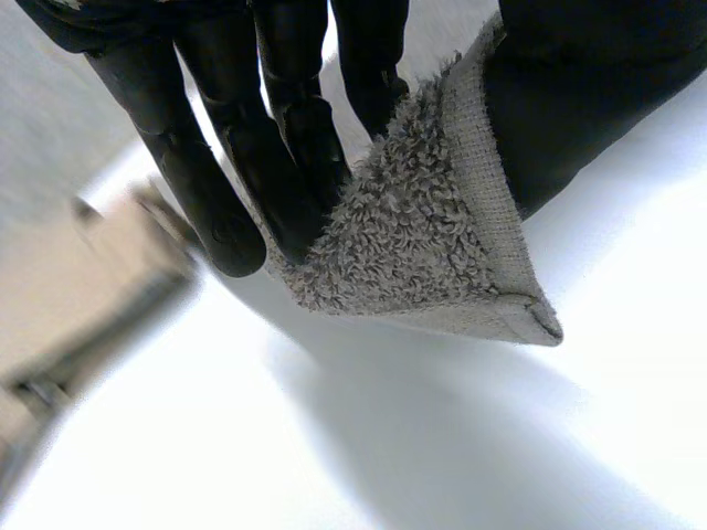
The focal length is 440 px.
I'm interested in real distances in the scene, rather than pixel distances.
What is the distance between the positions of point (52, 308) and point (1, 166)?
0.441 metres

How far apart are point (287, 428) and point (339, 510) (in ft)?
0.155

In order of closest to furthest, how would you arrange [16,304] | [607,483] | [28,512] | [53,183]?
[607,483], [28,512], [16,304], [53,183]

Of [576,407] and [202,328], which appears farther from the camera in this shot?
[202,328]

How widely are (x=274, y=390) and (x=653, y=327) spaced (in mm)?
178

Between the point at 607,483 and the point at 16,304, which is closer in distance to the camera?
the point at 607,483

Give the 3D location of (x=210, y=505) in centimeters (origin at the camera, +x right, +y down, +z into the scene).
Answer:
(-6.7, 11.1, 20.1)

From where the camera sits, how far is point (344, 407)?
0.206m

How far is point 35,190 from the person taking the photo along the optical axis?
61.4 cm

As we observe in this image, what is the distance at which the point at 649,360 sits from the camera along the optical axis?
6.98 inches

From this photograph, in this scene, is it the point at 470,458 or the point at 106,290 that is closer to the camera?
the point at 470,458

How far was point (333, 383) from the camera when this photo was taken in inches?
8.46

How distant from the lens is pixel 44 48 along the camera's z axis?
57.6 cm

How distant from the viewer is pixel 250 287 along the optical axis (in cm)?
27.5

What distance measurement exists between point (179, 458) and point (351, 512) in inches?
3.98

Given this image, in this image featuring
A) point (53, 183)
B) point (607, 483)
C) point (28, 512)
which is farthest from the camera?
point (53, 183)

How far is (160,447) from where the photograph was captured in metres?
0.231

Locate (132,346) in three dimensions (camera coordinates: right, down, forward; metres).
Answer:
(-0.146, 0.051, 0.283)

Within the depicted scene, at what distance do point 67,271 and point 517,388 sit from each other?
0.948 ft

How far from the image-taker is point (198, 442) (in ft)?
0.734

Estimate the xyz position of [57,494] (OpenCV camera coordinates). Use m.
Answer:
(-0.162, 0.124, 0.236)

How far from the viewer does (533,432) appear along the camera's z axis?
0.174 metres

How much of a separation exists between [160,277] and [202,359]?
2.71 inches
